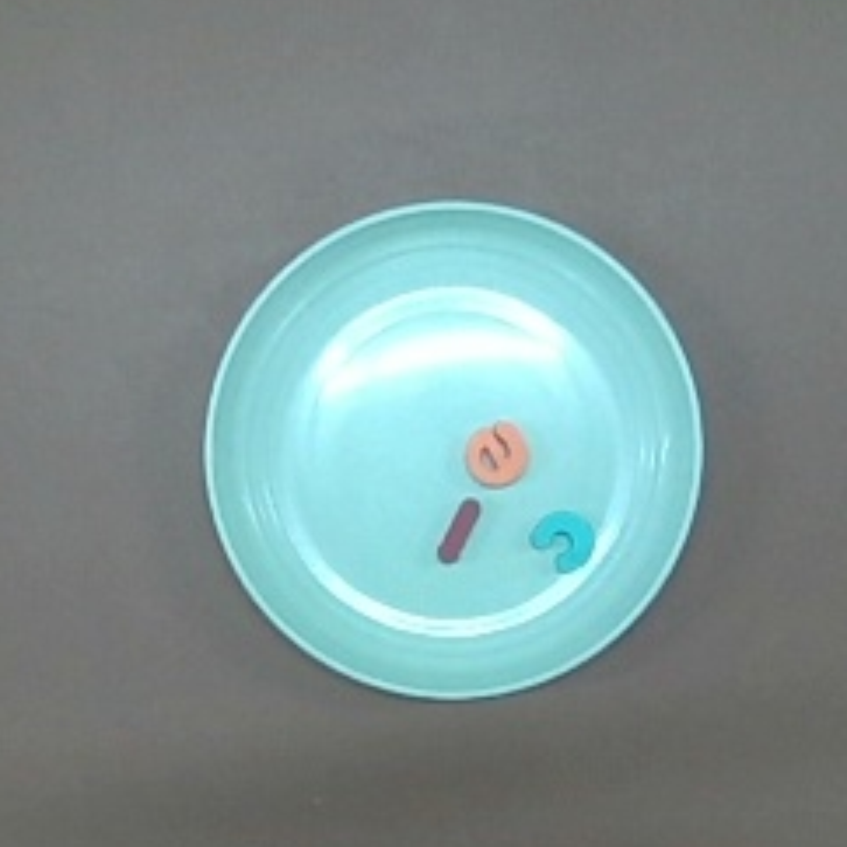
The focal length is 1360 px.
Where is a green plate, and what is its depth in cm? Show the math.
Location: (435, 323)
Edges: (455, 204), (455, 698)
Size in pixels = 698 - 204 = 494 px
True size ~ 19.7 cm
Distance = focal length * true size / size in pixels = 1360 * 19.7 / 494 = 54.2 cm
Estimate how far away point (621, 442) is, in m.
0.55
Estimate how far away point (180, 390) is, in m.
0.57
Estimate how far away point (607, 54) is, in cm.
55.0
